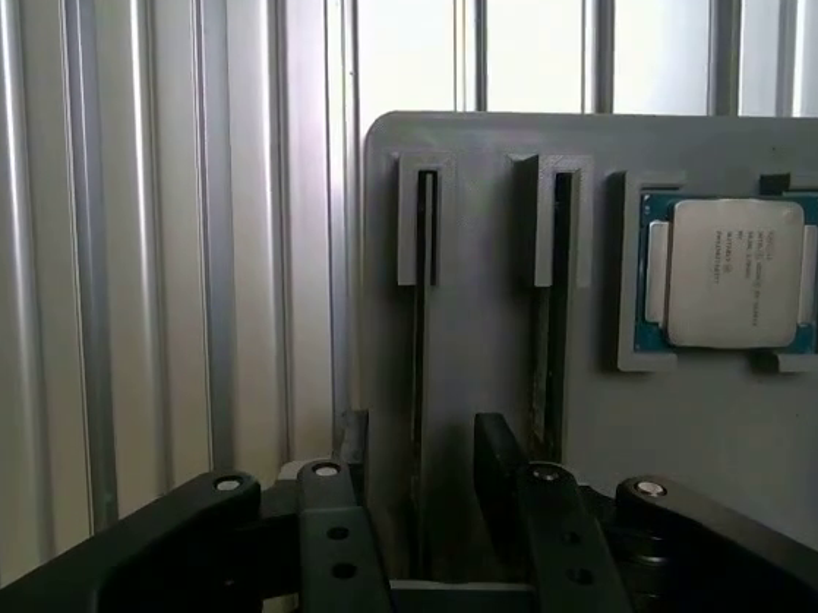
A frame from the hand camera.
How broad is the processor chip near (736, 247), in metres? 0.037 metres
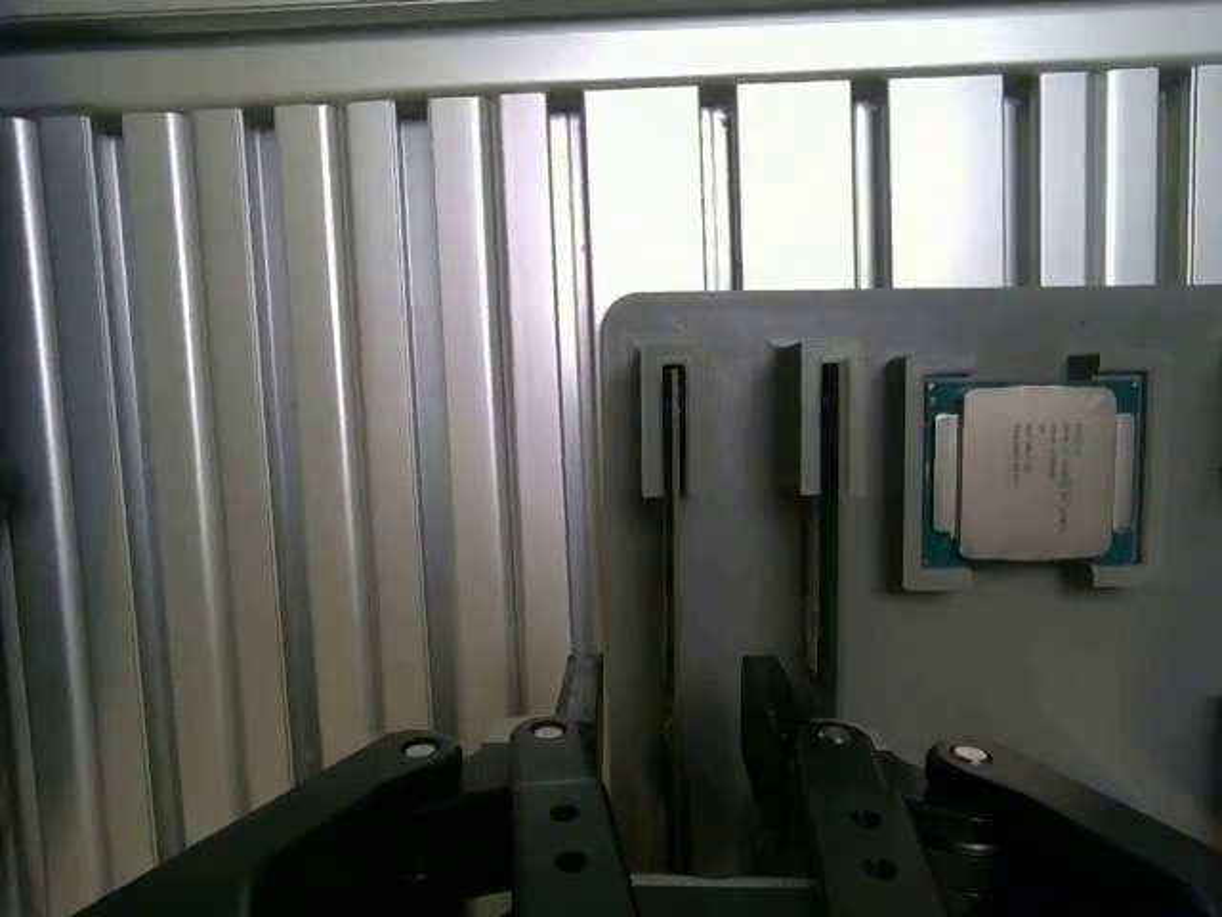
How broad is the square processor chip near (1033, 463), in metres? 0.051 metres
